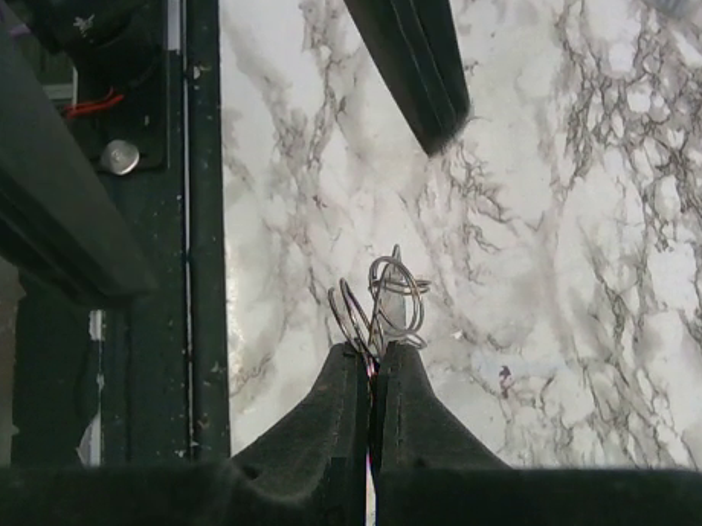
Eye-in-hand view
1. Does the camera see the spot at column 61, row 230 at a greater distance than the spot at column 635, row 272? Return JSON.
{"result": false}
2. Tell me how far it is between the spot at column 643, row 377 and the spot at column 431, row 58. In meters, please. Return JSON.
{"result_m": 0.432}
3. Along the viewing direction, how far away is the spot at column 573, row 291? In meters, please. Return JSON.
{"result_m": 0.462}
4. Report the point-to-point distance between the spot at column 61, row 230 and the spot at column 635, row 272. In meters, please. Return JSON.
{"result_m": 0.467}
5. Is the spot at column 536, row 334 nearer the camera than the spot at column 431, row 58 is? Return JSON.
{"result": false}
